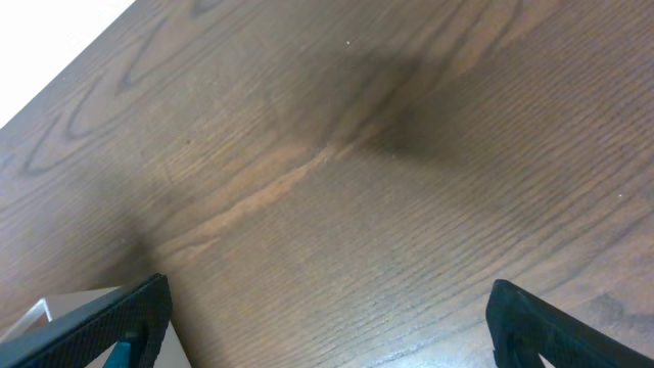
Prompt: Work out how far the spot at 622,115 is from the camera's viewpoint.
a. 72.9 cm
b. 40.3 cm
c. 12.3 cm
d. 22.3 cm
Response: d

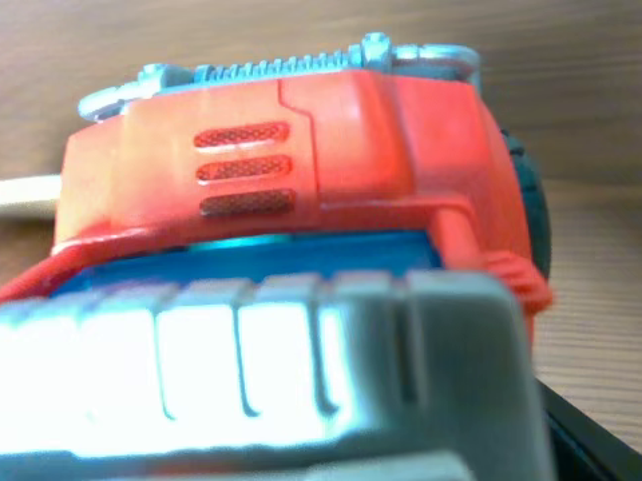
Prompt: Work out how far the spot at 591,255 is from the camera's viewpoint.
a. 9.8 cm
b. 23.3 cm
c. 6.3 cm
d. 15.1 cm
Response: b

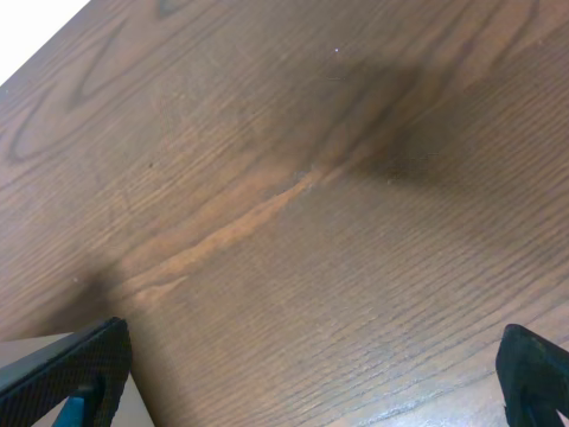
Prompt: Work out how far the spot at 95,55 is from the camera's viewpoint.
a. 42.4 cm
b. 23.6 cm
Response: a

